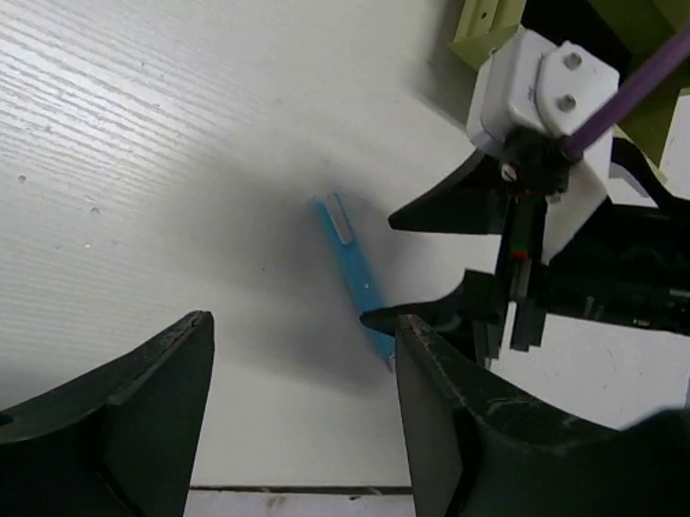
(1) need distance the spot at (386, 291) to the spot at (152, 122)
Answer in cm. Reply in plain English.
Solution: The direct distance between the spot at (386, 291) and the spot at (152, 122) works out to 19.0 centimeters.
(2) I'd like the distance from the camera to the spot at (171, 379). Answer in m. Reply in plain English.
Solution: The spot at (171, 379) has a depth from the camera of 0.107 meters.
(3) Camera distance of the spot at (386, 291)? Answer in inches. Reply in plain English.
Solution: The depth of the spot at (386, 291) is 14.9 inches.
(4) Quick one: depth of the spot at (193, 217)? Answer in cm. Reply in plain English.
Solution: The distance from the camera to the spot at (193, 217) is 28.9 centimeters.
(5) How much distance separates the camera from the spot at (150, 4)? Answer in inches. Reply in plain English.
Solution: The spot at (150, 4) lies at roughly 10.6 inches from the camera.
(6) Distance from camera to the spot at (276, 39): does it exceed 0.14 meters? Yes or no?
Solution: Yes
